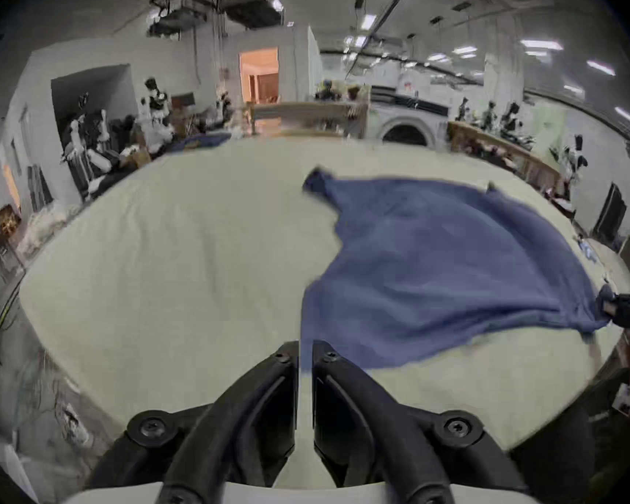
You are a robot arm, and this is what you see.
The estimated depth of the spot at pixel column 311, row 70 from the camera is 4.648 m.
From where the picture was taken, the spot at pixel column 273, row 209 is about 0.352 m away.
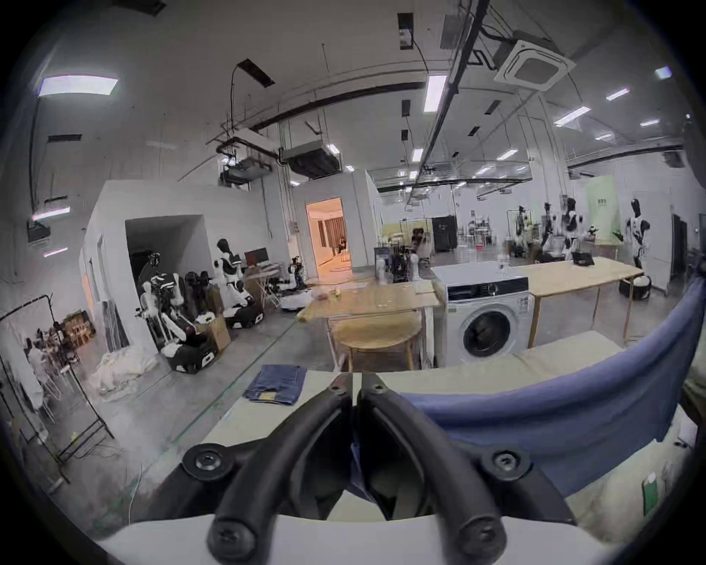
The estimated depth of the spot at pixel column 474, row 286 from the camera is 1.107 m.
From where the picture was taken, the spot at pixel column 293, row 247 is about 6.040 m away.
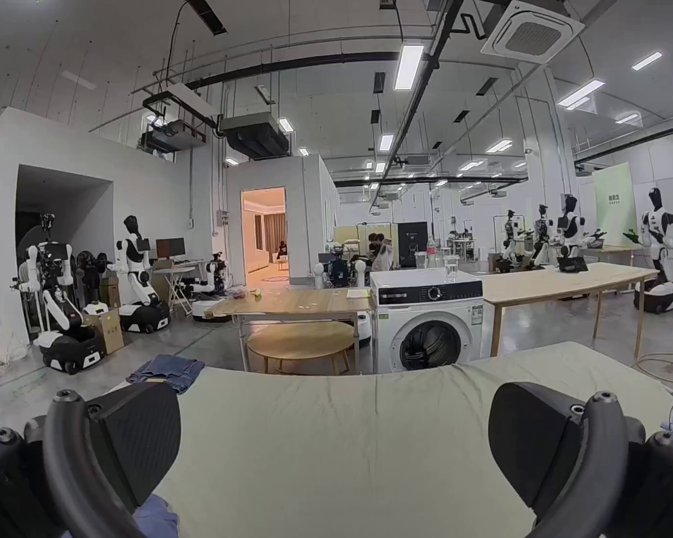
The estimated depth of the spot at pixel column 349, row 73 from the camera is 5.683 m.
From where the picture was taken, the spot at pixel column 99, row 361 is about 2.034 m away.
